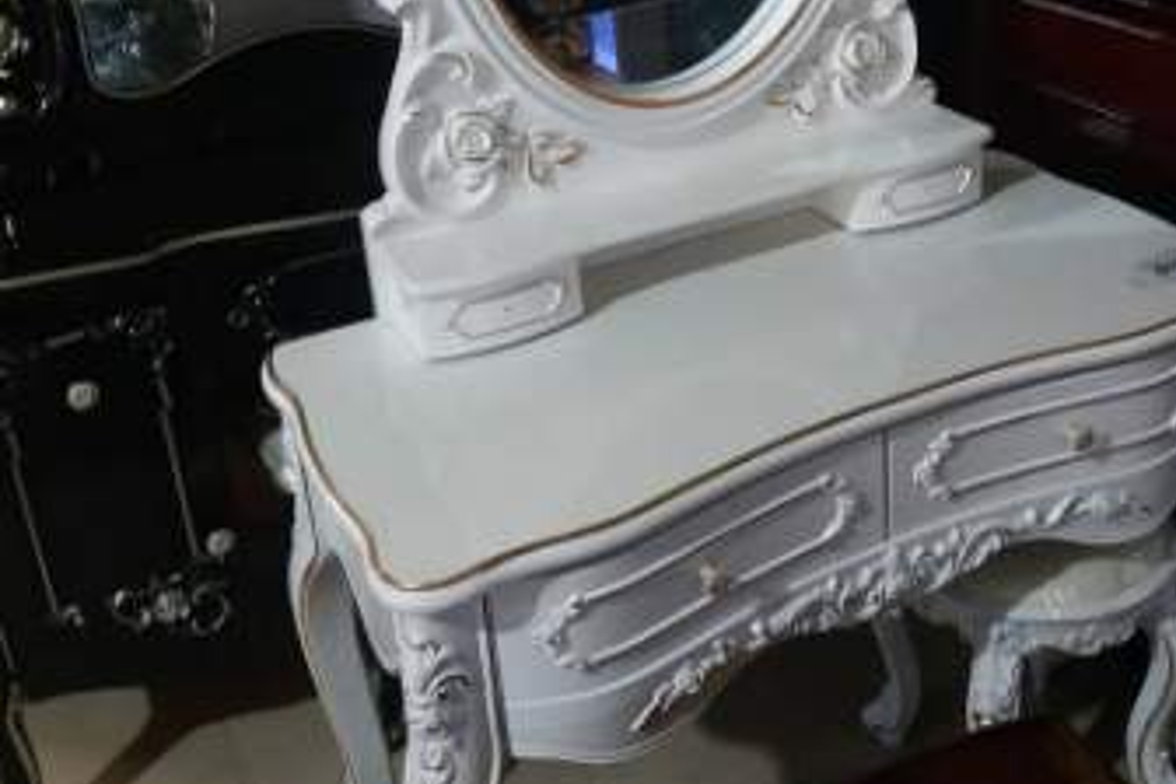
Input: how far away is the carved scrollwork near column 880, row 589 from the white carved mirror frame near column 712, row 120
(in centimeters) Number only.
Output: 50
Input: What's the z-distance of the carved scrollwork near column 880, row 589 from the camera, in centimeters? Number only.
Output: 214
